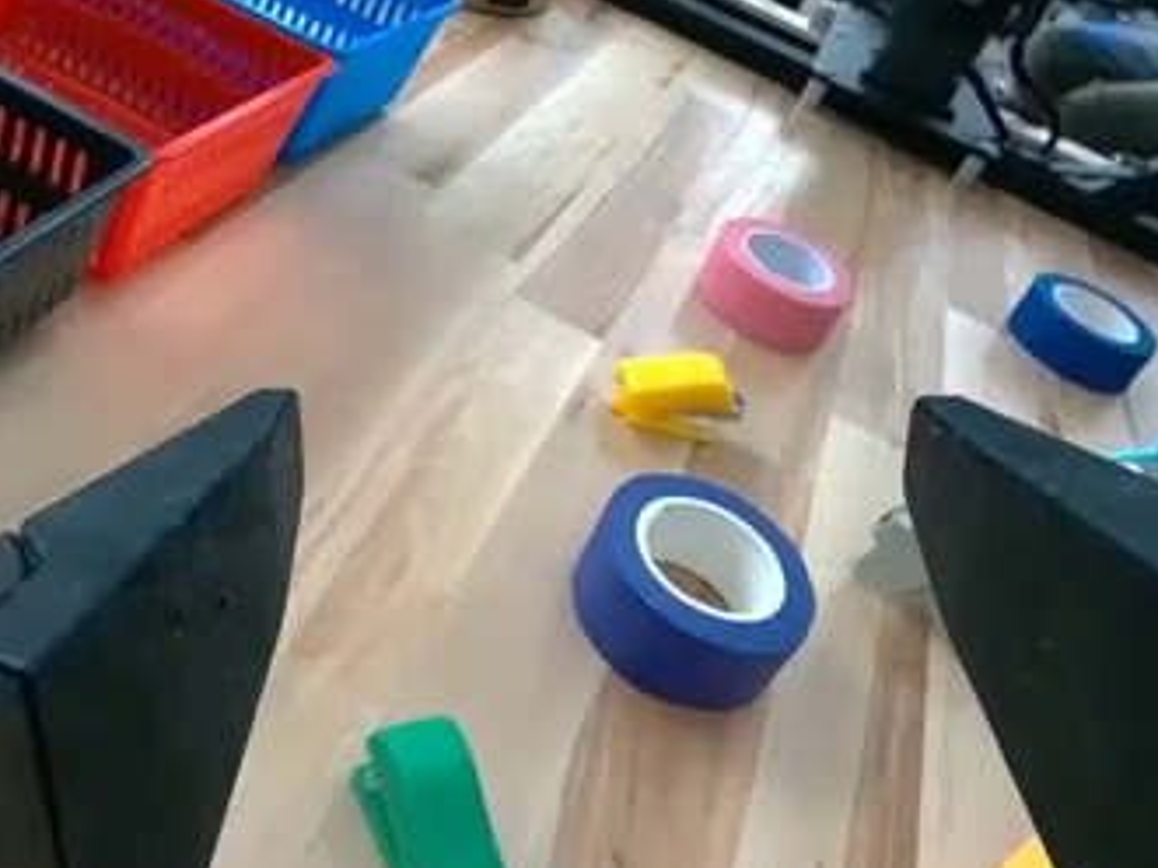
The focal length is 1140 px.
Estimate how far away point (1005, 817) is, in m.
0.301
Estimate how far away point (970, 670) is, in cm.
9.5
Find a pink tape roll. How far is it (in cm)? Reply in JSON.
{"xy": [774, 281], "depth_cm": 45.8}
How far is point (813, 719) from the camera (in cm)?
30.7
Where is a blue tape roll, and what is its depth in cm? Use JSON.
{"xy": [690, 649], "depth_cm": 28.5}
